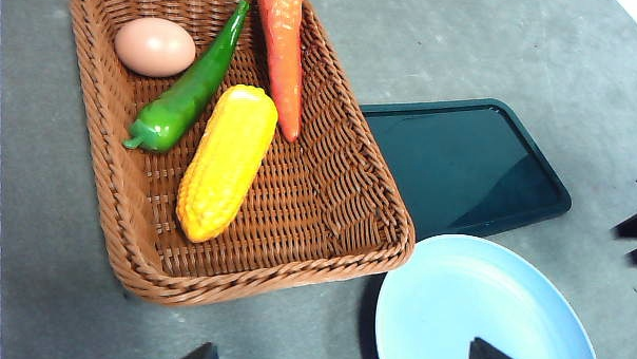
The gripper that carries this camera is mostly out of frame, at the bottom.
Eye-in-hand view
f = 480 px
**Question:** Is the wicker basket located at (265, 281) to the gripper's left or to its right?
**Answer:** left

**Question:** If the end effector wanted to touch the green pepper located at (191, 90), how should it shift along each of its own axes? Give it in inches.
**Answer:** 4.6in to the left, 1.9in up, 10.9in forward

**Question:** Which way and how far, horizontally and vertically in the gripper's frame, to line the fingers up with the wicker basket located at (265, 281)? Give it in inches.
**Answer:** 1.9in to the left, 2.0in down

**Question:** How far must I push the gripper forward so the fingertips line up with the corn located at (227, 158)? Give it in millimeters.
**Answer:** 216mm

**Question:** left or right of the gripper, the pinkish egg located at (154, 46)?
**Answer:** left

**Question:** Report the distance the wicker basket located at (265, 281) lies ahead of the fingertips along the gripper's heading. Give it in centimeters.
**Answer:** 14.7cm

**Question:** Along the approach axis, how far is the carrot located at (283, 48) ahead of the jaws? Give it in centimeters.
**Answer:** 32.8cm

